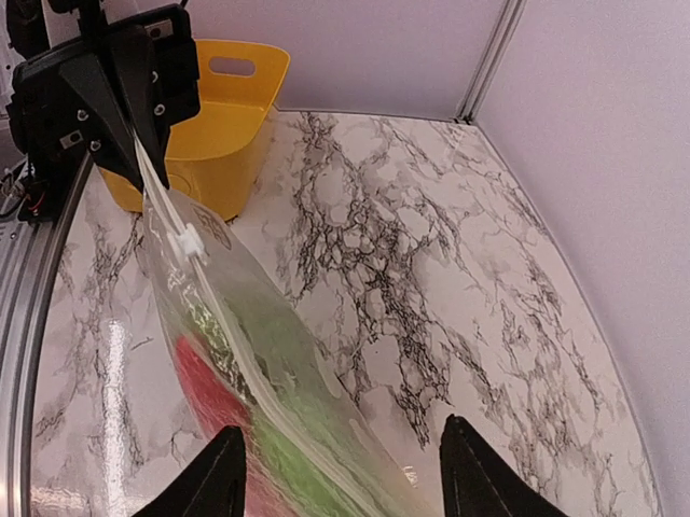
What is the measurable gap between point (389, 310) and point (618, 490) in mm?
379

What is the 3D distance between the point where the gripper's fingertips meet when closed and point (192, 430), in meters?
0.259

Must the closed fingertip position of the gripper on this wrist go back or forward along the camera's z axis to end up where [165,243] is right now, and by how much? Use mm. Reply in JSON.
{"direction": "forward", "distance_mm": 26}

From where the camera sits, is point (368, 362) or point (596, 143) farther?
point (596, 143)

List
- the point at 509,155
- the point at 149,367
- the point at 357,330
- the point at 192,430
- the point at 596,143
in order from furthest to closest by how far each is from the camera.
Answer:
the point at 509,155, the point at 596,143, the point at 357,330, the point at 149,367, the point at 192,430

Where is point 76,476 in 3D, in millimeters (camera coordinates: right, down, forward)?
(-235, 199, 236)

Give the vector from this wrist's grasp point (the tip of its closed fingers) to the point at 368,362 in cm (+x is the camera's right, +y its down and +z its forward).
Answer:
(3.1, 5.6, 27.0)

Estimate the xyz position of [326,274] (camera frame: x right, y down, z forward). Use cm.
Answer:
(-1.1, 2.1, 42.0)

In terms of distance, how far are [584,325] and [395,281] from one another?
292mm

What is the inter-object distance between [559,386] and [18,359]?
0.616 m

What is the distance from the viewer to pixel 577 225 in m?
0.505

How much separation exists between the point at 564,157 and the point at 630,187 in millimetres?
139

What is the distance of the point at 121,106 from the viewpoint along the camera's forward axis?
0.132m

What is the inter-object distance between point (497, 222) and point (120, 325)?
0.523m

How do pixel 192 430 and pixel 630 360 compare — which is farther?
pixel 630 360

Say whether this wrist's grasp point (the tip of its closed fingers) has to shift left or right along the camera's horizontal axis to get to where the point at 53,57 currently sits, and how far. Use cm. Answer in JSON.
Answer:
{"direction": "left", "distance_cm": 13.7}

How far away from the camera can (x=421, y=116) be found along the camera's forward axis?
0.767 m

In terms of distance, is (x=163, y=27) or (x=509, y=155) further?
(x=509, y=155)

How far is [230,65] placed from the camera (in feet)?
1.792

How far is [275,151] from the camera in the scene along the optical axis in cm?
53.7

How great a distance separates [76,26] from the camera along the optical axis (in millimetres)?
130

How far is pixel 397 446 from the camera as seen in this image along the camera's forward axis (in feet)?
1.034

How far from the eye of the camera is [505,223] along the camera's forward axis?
0.531 m

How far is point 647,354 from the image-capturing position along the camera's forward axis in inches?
14.63

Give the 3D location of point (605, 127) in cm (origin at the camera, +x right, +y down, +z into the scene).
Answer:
(40.0, -19.1, 43.0)

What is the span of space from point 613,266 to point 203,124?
0.665m

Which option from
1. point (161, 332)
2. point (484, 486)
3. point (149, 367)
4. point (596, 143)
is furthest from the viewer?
point (596, 143)
